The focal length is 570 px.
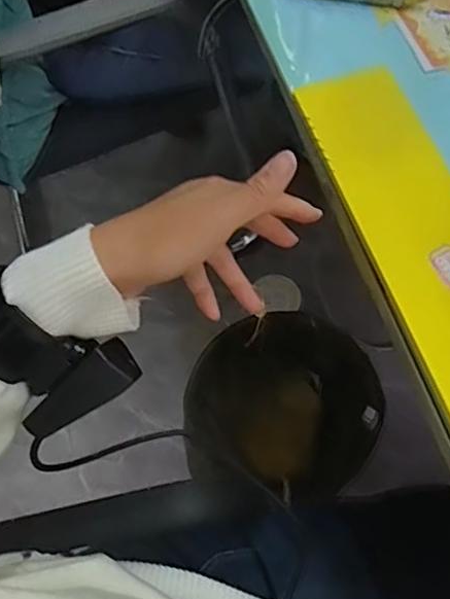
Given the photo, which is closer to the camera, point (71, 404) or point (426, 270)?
point (71, 404)

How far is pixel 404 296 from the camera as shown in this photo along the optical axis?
378 mm

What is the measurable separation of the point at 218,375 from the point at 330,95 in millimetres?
542

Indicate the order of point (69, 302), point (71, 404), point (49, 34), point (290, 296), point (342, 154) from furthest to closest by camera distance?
point (290, 296), point (49, 34), point (342, 154), point (71, 404), point (69, 302)

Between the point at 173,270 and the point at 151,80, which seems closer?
the point at 173,270

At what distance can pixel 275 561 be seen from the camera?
18.45 inches

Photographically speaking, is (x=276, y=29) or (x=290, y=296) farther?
(x=290, y=296)

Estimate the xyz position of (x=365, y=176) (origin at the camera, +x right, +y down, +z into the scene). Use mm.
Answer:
(103, -90, 423)

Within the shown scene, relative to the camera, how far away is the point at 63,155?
2.956 ft

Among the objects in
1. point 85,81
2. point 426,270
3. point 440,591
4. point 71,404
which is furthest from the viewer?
point 85,81

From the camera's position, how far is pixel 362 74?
467 mm

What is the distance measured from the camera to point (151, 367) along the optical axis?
1216 mm

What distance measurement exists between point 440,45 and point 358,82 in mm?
90

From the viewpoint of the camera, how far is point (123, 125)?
2.984ft

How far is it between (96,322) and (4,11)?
57.3 cm

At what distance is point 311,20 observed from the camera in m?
0.517

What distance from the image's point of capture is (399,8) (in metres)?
0.507

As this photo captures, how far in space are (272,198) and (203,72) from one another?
0.604m

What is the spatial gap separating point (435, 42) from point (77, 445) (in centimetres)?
95.6

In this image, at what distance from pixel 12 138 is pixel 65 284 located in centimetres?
59.6

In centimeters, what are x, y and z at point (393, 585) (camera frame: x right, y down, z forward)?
(14.6, 24.7, 48.7)

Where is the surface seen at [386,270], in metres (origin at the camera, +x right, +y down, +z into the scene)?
(0.109, -0.020, 0.387)

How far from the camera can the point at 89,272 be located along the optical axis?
11.81 inches
